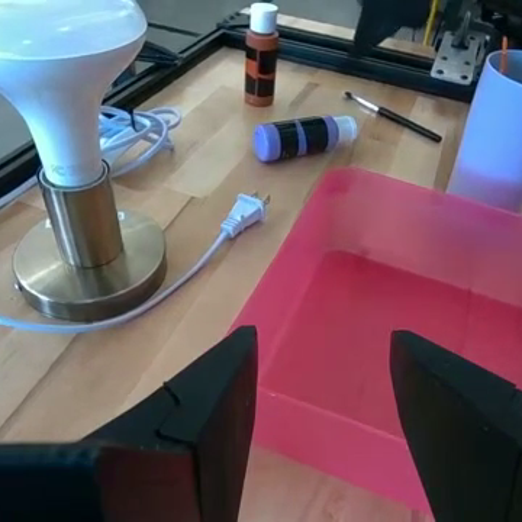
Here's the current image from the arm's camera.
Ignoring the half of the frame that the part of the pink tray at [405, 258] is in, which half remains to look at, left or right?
left
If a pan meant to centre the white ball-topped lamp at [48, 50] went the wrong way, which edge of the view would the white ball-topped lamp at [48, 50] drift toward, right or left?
left
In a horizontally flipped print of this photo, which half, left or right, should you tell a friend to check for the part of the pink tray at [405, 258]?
left
